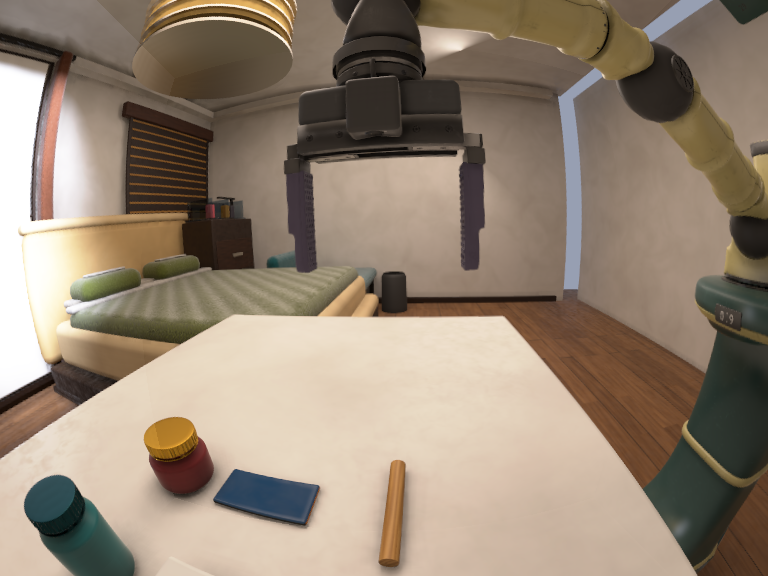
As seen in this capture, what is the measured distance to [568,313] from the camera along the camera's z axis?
332.7 centimetres

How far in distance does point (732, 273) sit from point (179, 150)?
15.709ft

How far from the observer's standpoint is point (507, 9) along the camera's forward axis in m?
0.164

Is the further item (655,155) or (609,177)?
(609,177)

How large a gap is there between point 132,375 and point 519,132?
4.467 metres

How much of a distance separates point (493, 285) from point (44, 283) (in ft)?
16.036

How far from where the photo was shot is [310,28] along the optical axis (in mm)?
2115

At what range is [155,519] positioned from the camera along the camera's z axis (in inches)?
8.82

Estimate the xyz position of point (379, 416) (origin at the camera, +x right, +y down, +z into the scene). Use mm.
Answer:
(-8, 215, 488)

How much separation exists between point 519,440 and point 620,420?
156.3 centimetres

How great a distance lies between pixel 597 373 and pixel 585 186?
2.892 m

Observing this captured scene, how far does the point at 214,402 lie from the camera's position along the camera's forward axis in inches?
19.96

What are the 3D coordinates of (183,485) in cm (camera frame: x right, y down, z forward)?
(-25.1, 24.7, 27.4)

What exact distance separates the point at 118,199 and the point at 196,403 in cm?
335.9

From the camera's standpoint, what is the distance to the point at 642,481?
33.14 inches

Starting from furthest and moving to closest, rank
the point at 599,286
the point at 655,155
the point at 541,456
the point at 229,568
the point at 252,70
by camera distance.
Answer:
the point at 599,286 > the point at 655,155 > the point at 252,70 > the point at 541,456 > the point at 229,568

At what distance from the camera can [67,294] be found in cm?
160.7

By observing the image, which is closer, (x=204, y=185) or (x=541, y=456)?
(x=541, y=456)

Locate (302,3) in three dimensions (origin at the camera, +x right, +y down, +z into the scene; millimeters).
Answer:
(-668, -2332, 1716)

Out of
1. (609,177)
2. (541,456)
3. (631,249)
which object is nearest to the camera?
(541,456)

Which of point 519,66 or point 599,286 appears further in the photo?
point 599,286

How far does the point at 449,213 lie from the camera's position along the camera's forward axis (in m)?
3.857

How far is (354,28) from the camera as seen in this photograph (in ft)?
0.518
